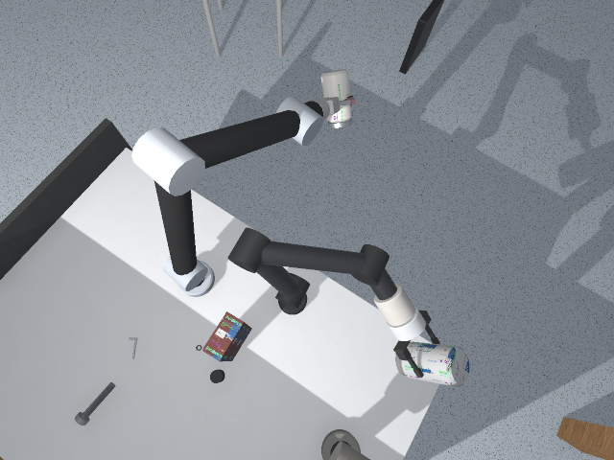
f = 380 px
please estimate depth for the jar at (436, 363)
A. 32.9 cm
B. 49.4 cm
C. 74.0 cm
C
How far into the scene is pixel (135, 342), counting from the camera?
A. 148.9 cm
B. 92.1 cm
B
Estimate how far from the lens the bolt at (85, 415) is.
A. 85.2 cm
B. 57.4 cm
C. 187.4 cm
D. 126.3 cm
A
camera to the box at (227, 338) distance pls
A. 76.8 cm
B. 52.6 cm
A
Which one is more in the foreground, pixel (333, 448) or pixel (433, 49)?
A. pixel (333, 448)
B. pixel (433, 49)
A
Pixel (93, 150) is how far from the camera?
A. 99.7 cm
B. 37.9 cm
C. 61.4 cm
A
How far apart are the box at (227, 338) and the jar at (436, 363) in real space, point to point?
A. 25.1 cm
B. 42.0 cm
B
